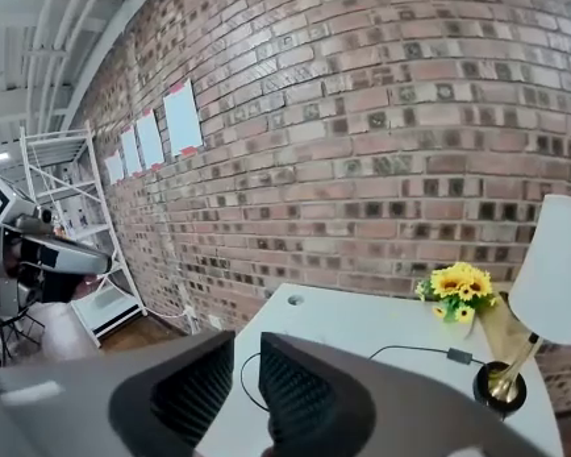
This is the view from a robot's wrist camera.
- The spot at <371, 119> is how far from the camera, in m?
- Approx. 0.491 m
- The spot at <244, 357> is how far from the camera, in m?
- Approx. 0.437 m
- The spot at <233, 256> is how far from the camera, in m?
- Approx. 0.853 m
